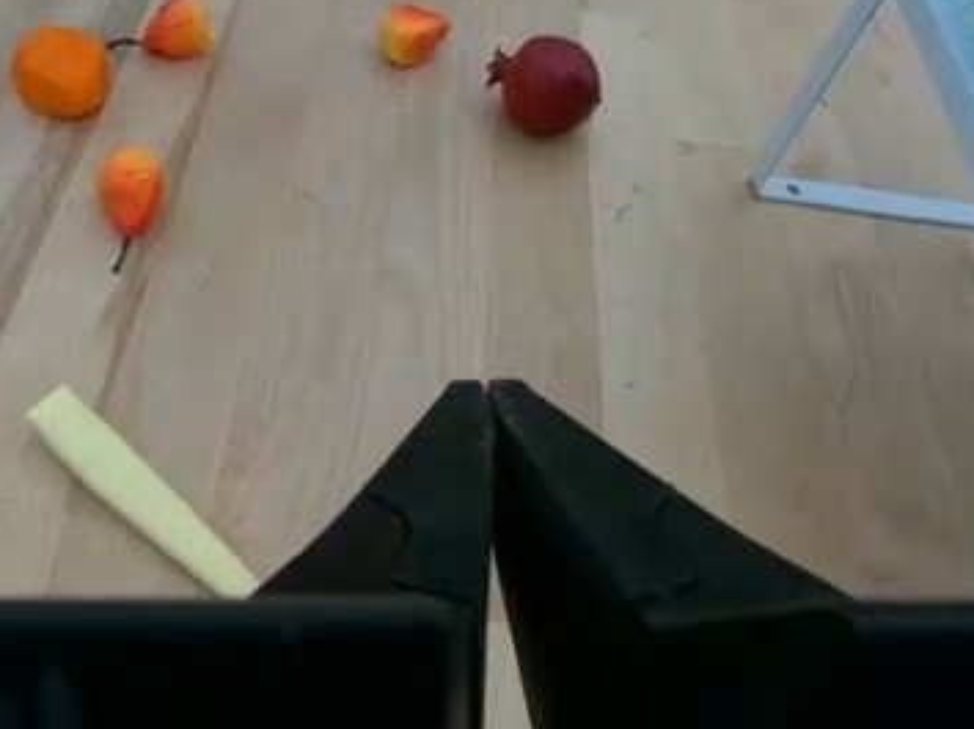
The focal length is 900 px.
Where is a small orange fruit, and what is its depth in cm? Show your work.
Position in the image: (56, 61)
Opposite edges: (12, 72), (108, 72)
Span in pixels = 108 − 12 = 96 px
True span ≈ 4.2 cm
Depth = focal length × true span ÷ span in pixels = 900 × 4.2 ÷ 96 = 39.4 cm
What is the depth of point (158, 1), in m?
0.477
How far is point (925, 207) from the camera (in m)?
0.441
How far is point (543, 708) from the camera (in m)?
0.079
